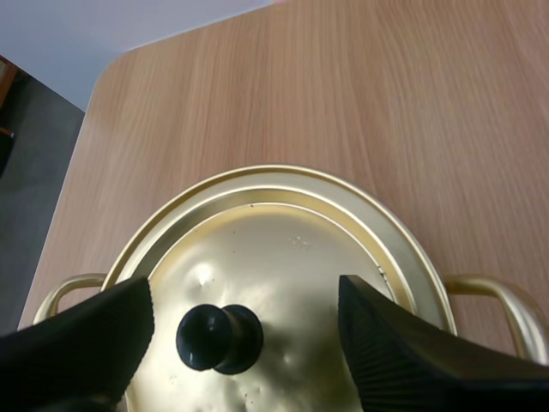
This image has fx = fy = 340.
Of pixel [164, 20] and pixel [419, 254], pixel [164, 20] is lower.
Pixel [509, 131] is 0.0 inches above the table.
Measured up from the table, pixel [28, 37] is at 2.1 inches.
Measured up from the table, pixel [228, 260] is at 2.8 inches.
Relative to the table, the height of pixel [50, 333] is 6.2 inches.
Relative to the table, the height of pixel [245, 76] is 0.0 inches.
